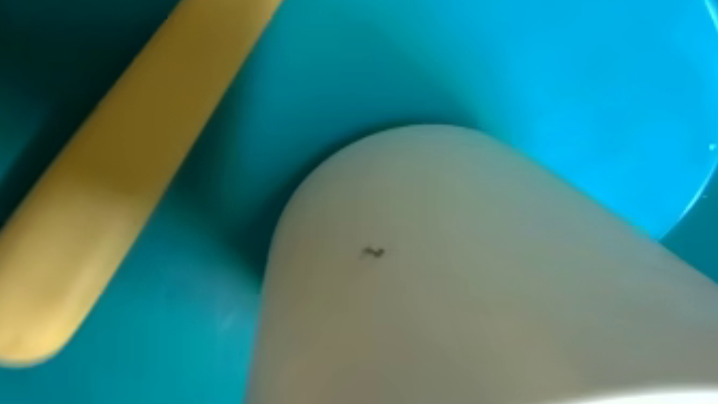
Input: Work out how far the spot at pixel (69, 7) is from the camera's viewpoint.
(1) 107 mm (2) 58 mm (3) 31 mm
Output: (1)
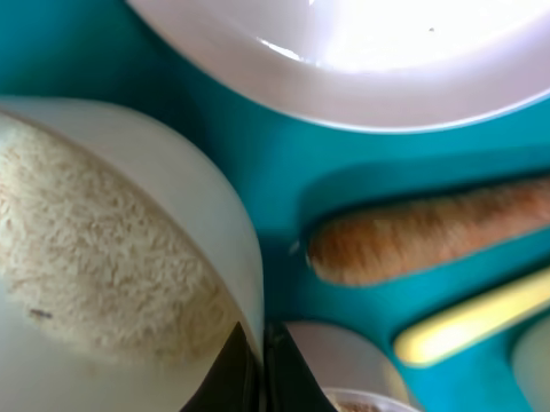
Input: Work out how far the spot at pixel (449, 189) is from the camera's viewpoint.
(1) 247 mm (2) 143 mm (3) 48 mm (4) 83 mm
Output: (2)
